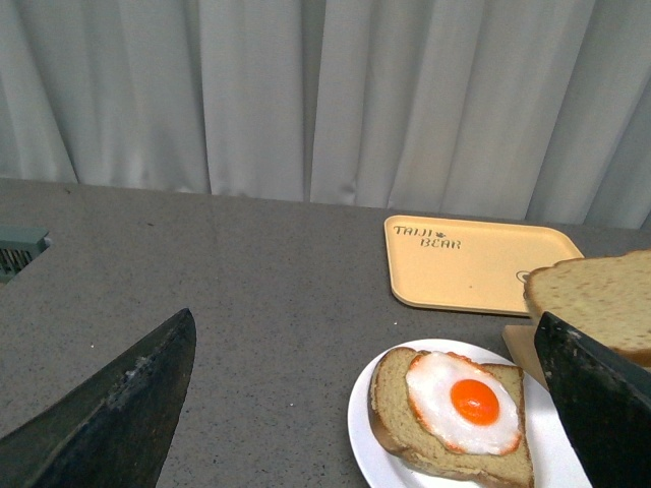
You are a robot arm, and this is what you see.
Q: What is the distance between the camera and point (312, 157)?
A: approx. 70.8 cm
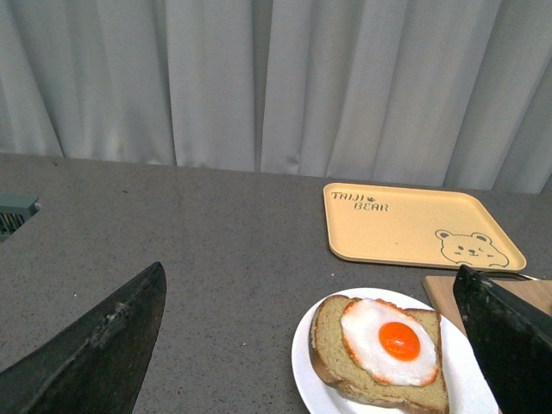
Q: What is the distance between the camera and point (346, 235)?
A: approx. 57.5 cm
